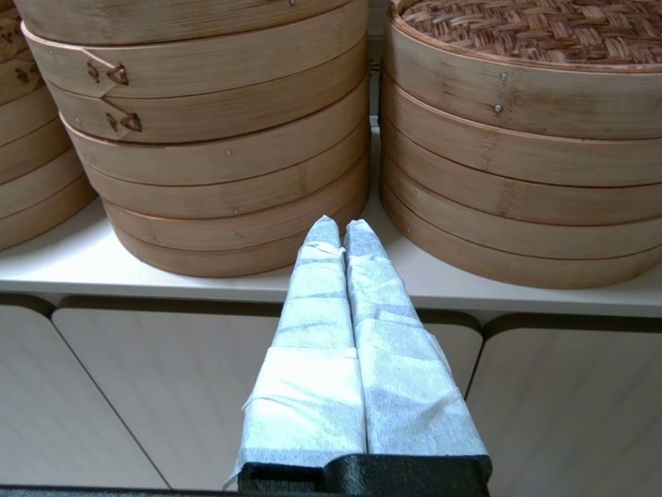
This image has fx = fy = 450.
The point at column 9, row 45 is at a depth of 0.365 m.
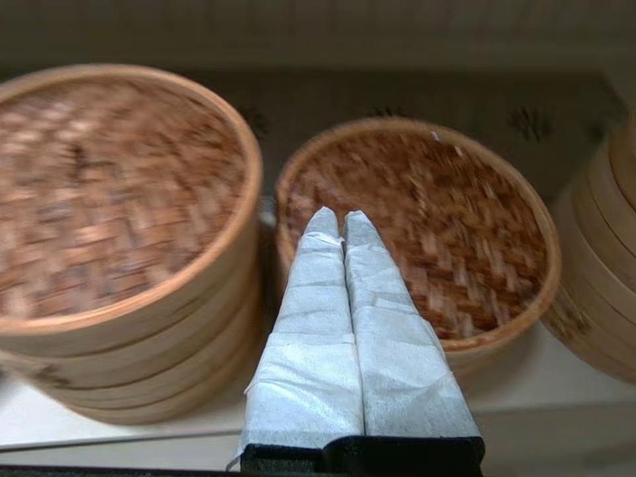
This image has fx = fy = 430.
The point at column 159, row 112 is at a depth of 0.357 m.
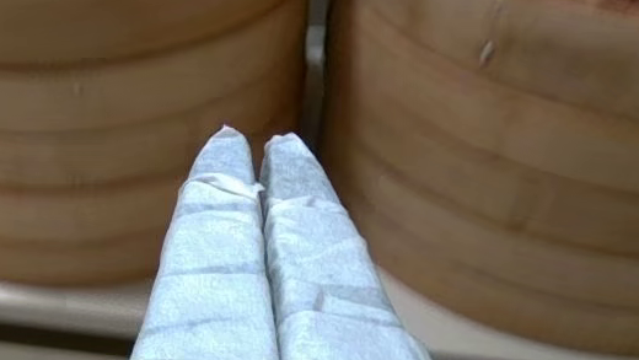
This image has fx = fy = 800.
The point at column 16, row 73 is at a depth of 0.322 m.
